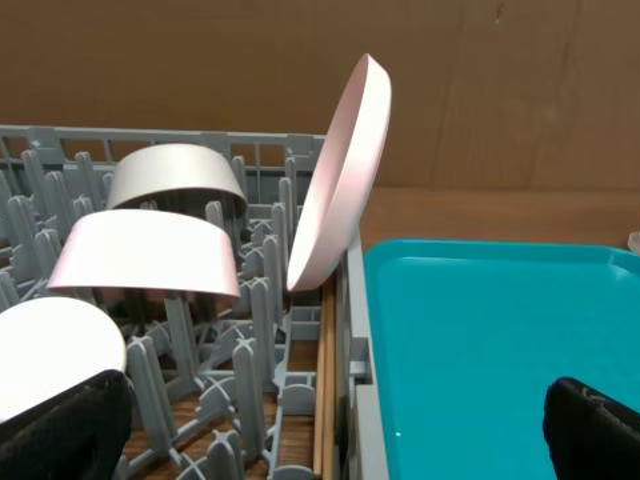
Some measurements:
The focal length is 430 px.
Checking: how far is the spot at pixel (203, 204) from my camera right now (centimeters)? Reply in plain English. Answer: 35.6 cm or so.
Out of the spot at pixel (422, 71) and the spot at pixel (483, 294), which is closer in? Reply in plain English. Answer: The spot at pixel (483, 294) sits closer.
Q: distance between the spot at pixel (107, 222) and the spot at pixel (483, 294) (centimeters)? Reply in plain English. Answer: I get 31.5 cm.
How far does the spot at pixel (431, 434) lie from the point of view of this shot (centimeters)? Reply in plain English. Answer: Looks like 27.0 cm.
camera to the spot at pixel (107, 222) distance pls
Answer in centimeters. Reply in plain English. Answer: Around 25.5 cm.
